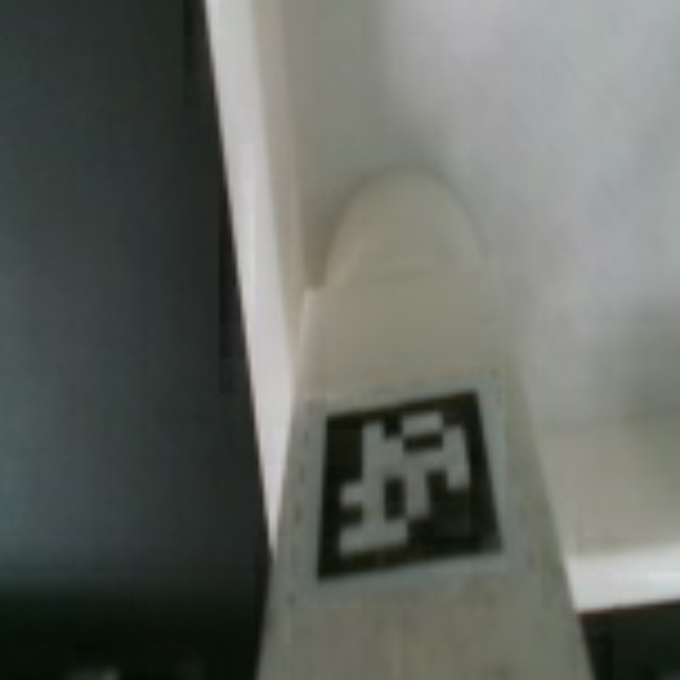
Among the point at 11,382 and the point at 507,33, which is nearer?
the point at 507,33

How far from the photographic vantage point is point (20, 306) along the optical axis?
0.15 meters

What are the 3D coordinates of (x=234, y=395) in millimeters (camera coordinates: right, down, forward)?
(-23, 7, 153)

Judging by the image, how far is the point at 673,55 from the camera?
128mm

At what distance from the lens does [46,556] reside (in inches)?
6.53

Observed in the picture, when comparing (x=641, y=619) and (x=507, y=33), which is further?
(x=641, y=619)

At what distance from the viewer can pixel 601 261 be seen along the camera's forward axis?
0.454 ft

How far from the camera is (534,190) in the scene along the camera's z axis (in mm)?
136

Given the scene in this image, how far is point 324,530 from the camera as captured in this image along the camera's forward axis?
0.08 meters

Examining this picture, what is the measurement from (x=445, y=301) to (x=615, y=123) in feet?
0.17

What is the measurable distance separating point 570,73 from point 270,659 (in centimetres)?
9.1

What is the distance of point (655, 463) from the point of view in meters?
0.14

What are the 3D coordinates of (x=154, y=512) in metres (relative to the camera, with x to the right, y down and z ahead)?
(-0.042, 0.022, 0.161)

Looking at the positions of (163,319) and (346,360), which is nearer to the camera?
(346,360)

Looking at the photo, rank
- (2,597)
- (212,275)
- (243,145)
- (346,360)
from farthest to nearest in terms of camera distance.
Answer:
(2,597), (212,275), (243,145), (346,360)

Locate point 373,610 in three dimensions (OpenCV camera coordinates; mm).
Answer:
(3, 15, 71)

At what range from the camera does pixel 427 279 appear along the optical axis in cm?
10.7

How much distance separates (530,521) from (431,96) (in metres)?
0.07

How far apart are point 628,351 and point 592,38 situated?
3.8cm

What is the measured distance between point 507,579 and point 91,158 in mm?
102

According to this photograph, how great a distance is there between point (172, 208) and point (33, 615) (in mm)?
70

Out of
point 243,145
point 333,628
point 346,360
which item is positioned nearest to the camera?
point 333,628

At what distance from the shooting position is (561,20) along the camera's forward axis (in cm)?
12.8
